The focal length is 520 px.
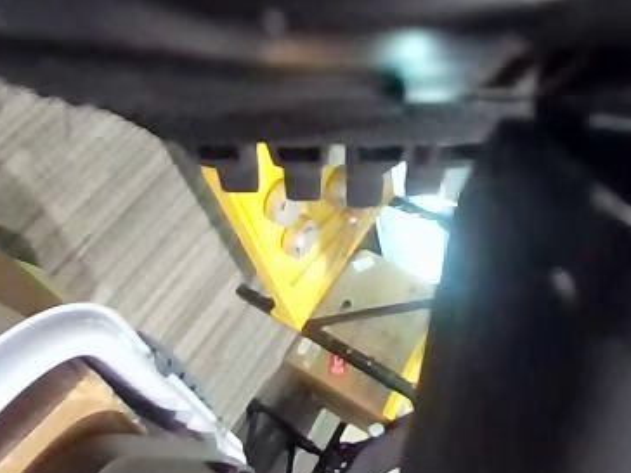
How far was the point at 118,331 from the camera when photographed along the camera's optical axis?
0.371 metres

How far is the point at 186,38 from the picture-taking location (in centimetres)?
5.0

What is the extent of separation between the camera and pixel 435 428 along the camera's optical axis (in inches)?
2.50

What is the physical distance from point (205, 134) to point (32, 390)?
31.3cm

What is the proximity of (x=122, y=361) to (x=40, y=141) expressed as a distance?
2.014 feet

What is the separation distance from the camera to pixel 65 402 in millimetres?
338

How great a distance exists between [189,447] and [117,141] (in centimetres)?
69.6

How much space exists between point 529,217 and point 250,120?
0.039 metres

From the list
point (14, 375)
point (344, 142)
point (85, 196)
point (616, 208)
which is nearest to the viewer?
point (616, 208)

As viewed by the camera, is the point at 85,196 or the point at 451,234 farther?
the point at 85,196

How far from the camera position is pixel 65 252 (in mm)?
988

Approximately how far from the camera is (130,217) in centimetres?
110.2

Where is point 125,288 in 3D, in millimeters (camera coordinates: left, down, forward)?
(424, 118, 1181)

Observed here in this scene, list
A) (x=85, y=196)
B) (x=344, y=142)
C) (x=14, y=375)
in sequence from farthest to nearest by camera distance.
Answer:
1. (x=85, y=196)
2. (x=14, y=375)
3. (x=344, y=142)

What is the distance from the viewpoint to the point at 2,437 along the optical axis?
12.49 inches

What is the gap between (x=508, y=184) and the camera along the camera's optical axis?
55 millimetres

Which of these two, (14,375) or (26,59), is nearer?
(26,59)

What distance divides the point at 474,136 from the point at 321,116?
22mm

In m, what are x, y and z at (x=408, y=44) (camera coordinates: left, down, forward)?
(-0.009, -0.019, 0.051)

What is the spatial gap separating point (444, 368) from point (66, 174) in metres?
0.977

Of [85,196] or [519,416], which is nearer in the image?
[519,416]

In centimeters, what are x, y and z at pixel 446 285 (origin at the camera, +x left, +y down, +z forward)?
(-1.6, 0.6, 6.4)

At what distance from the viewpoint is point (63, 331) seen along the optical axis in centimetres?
32.8
